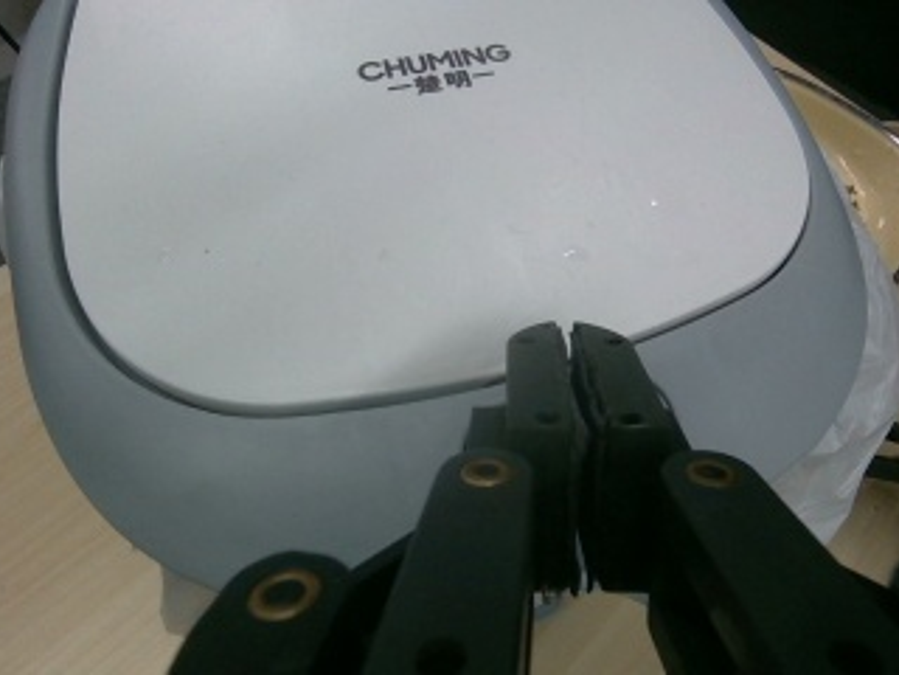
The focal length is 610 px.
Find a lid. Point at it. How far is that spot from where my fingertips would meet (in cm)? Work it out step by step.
Where the fingertips would meet: at (557, 378), depth ≈ 11.4 cm
Lid: at (375, 181), depth ≈ 11.1 cm
Ahead = object depth - fingertip depth = 11.1 - 11.4 = -0.3 cm
Right of the fingertips ≈ -3.3 cm
Down from the fingertips ≈ -3.6 cm
Total distance = √(ahead² + right² + down²) = √((-0.3)² + (-3.3)² + (-3.6)²) = 4.9 cm
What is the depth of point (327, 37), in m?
0.132
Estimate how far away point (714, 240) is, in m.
0.134
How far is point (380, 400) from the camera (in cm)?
9.1
